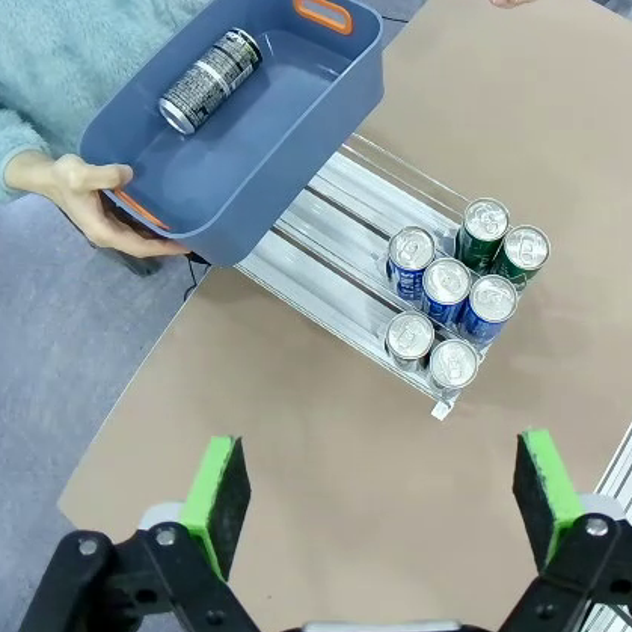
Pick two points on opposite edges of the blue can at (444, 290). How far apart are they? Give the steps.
Physical span ≈ 4.7 cm
Edges: (423, 282), (465, 298)
Apparent span = √((465 − 423)² + (298 − 282)²) = 45 px
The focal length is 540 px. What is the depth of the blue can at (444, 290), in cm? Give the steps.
Depth = focal length × physical span / apparent span = 540 × 4.7 / 45 = 56.4 cm
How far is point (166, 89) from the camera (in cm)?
52.4
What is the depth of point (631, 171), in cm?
75.6
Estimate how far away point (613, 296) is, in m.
0.703
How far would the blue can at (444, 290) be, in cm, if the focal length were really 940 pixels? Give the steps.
Depth = focal length × physical span / apparent span = 940 × 4.7 / 45 = 98.2 cm
